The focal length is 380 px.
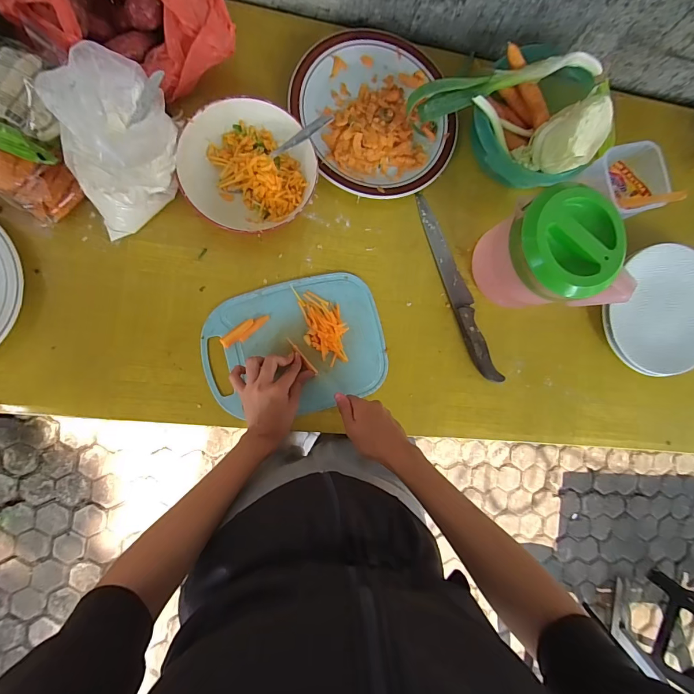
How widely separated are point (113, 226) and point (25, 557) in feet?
4.246

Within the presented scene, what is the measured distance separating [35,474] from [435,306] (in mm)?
1362

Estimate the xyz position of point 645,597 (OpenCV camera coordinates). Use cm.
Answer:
(129.0, 108.5, 162.9)

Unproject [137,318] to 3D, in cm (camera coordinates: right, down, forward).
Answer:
(-27.5, -3.8, 49.6)

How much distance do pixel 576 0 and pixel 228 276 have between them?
1.994ft

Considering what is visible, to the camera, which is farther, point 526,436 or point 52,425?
point 52,425

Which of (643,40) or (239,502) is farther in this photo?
(643,40)

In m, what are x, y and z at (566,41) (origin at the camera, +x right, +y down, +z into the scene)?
(0.336, -0.467, 0.576)

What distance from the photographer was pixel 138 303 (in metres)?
0.497

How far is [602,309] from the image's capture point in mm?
603

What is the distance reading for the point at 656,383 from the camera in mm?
631

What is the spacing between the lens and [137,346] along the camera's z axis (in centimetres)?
49.5

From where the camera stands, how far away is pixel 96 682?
0.803ft

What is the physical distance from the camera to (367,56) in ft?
1.818

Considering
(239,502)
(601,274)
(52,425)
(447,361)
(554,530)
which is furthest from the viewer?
(554,530)

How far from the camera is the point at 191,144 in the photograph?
0.482 meters

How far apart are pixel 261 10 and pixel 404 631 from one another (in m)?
0.766

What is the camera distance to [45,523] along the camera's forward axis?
120.0 cm

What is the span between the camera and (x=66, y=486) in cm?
120.2

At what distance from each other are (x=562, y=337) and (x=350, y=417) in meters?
0.381

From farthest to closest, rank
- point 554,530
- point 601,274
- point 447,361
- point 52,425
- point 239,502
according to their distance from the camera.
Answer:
point 554,530 → point 52,425 → point 447,361 → point 601,274 → point 239,502

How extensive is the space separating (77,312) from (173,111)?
298 millimetres
